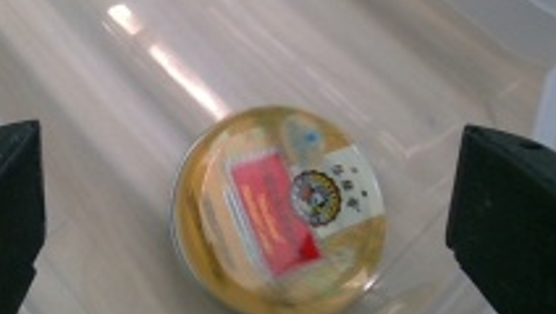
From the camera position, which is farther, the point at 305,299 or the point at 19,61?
the point at 19,61

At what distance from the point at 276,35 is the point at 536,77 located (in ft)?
0.371

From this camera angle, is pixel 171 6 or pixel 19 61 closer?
pixel 19 61

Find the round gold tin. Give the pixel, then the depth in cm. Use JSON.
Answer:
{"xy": [279, 215], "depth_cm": 19.2}

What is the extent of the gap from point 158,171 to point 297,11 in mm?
97

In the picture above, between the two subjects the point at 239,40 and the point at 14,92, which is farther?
the point at 239,40

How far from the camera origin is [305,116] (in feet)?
0.665

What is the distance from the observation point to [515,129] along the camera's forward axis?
25.2cm

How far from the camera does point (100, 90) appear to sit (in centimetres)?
22.7

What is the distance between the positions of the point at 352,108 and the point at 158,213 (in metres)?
0.091

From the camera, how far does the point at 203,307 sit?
0.205m

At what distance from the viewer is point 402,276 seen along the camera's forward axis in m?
0.221

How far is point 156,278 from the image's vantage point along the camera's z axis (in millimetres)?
205

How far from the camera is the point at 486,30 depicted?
26.7 centimetres

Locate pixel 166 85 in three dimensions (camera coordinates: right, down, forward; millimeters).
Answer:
(-47, -30, 232)

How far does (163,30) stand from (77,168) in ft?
0.236

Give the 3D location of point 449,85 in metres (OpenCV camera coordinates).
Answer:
(0.072, -0.031, 0.254)

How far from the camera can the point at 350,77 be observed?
0.812 feet
